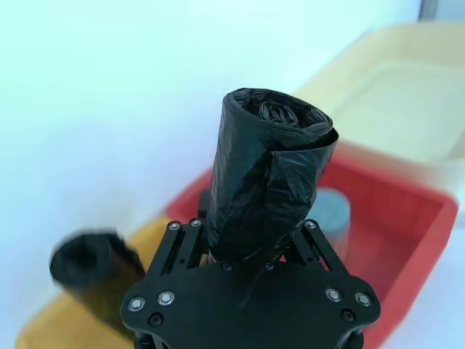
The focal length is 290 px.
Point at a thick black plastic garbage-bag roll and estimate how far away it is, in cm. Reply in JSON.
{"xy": [273, 175], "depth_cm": 10.3}
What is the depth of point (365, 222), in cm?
32.6
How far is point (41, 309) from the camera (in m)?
0.260
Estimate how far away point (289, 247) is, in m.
0.143
